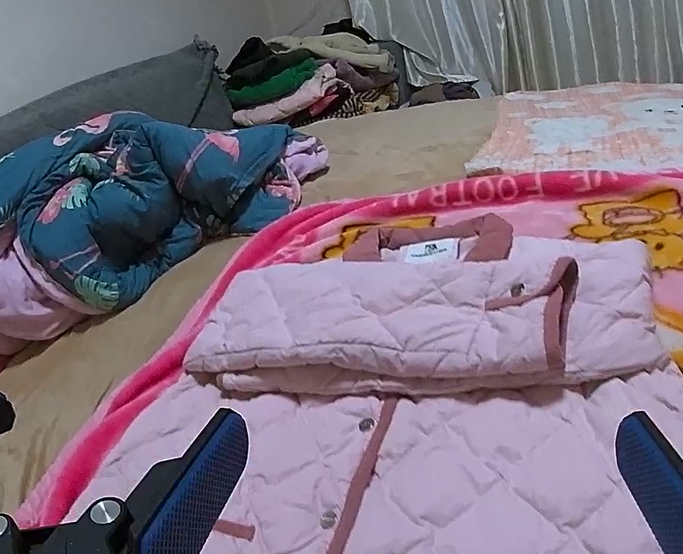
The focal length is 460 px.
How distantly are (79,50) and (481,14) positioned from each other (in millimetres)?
2190

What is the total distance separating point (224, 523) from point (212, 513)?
0.265m

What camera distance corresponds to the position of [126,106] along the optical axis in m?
1.722

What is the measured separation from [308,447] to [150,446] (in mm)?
187

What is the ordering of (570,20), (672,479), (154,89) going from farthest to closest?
1. (570,20)
2. (154,89)
3. (672,479)

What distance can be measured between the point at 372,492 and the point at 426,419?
0.267 ft

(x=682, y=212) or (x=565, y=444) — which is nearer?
(x=565, y=444)

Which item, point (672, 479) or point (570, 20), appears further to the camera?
point (570, 20)

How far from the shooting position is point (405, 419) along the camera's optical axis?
1.205 ft

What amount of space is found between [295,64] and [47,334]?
6.003 feet

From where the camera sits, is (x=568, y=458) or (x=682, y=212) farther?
(x=682, y=212)

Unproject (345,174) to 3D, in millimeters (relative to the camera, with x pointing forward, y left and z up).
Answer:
(1193, -5, 270)

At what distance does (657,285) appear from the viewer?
1.406 feet

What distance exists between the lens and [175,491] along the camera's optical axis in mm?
83

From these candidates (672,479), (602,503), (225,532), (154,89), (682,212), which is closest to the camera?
(672,479)

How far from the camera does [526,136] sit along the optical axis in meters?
1.057

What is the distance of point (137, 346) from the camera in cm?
74.7

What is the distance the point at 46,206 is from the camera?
911 millimetres

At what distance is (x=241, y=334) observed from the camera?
0.488 meters

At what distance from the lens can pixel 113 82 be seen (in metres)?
1.738

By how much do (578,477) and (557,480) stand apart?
0.015m

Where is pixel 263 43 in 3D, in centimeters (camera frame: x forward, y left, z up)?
(226.0, 48.0, 127.2)

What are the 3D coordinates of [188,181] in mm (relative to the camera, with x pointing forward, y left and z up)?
(988, 356, 215)
